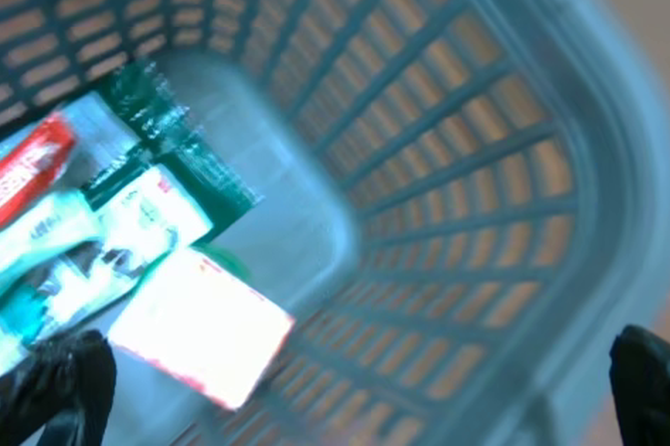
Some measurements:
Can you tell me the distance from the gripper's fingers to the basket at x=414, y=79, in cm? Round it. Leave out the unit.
19

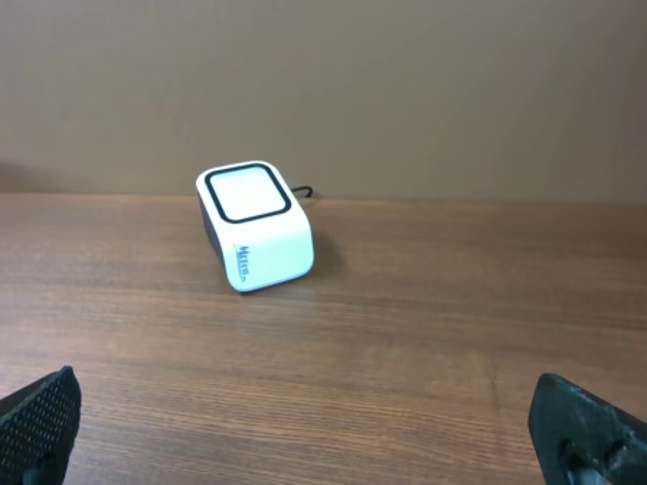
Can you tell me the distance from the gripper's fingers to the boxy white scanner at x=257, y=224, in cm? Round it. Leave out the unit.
35

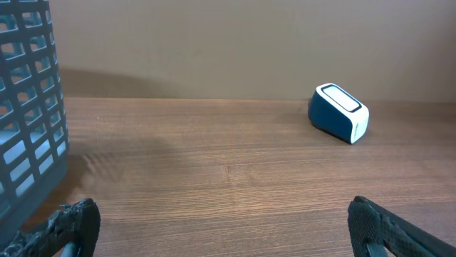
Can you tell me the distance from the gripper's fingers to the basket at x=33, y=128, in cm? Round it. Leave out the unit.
27

